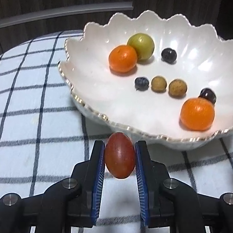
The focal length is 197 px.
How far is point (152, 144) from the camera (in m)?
0.234
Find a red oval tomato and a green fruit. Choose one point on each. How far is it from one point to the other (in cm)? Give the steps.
Red oval tomato: pixel (120, 160), depth ≈ 10.9 cm
Green fruit: pixel (141, 46), depth ≈ 31.1 cm
Offset across the image ≈ 12.3 cm
Depth offset = 31.1 - 10.9 = 20.2 cm
Straight-line distance = √(offset across the image² + depth offset²) = √(12.3² + 20.2²) = 23.7 cm
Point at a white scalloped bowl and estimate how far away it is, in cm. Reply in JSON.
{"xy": [97, 71], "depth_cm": 30.8}
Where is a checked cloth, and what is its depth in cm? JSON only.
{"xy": [20, 135], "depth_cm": 23.6}
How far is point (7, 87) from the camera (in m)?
0.297
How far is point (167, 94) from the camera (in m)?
0.283
